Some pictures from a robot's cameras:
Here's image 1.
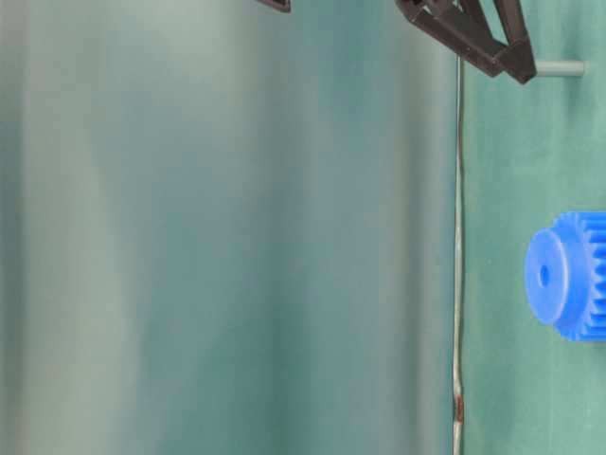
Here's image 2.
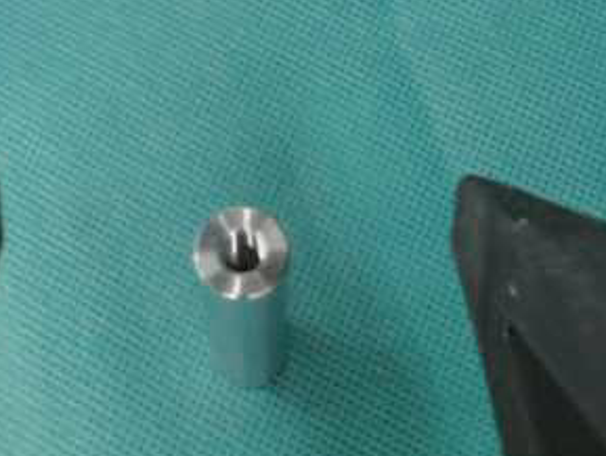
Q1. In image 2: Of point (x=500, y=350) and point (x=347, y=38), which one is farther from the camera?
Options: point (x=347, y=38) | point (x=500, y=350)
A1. point (x=347, y=38)

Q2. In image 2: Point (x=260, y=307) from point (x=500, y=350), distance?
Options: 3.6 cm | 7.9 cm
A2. 3.6 cm

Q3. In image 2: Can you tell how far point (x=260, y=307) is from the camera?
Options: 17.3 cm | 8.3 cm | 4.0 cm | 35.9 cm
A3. 17.3 cm

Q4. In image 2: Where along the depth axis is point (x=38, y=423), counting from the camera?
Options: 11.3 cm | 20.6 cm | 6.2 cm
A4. 20.6 cm

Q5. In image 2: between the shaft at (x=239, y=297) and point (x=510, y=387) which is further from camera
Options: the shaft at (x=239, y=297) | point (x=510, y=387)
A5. the shaft at (x=239, y=297)

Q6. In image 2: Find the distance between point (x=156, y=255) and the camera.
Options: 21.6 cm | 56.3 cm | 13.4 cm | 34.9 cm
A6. 21.6 cm

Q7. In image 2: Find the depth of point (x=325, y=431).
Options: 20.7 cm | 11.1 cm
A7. 20.7 cm

